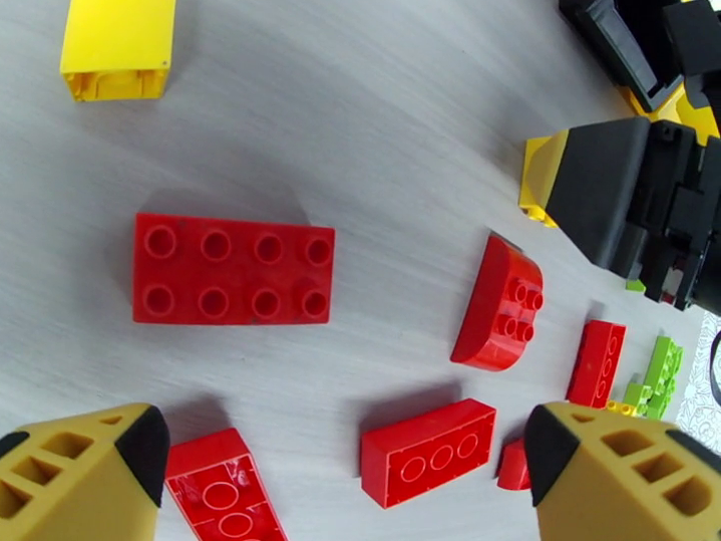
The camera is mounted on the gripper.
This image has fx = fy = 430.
which direction should the robot hand go, and how much, to face the small yellow studded plastic brick at 120,24 straight on
Reply in plain English. Answer: Along its own axes, the gripper should go toward the small yellow studded plastic brick at 120,24 by 60 mm left and 93 mm up.
How far forward until the jaws are level with the small yellow studded plastic brick at 120,24? Reply in plain English. Answer: In the gripper's forward direction, the gap from the tips to the small yellow studded plastic brick at 120,24 measures 51 mm.
